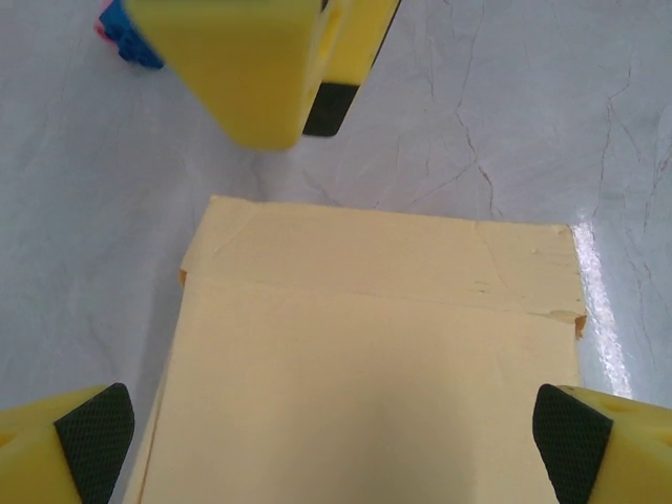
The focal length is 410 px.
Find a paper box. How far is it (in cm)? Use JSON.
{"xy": [362, 357], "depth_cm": 14.4}
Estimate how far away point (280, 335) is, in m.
0.148
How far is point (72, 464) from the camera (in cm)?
7.3
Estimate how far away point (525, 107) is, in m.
0.238
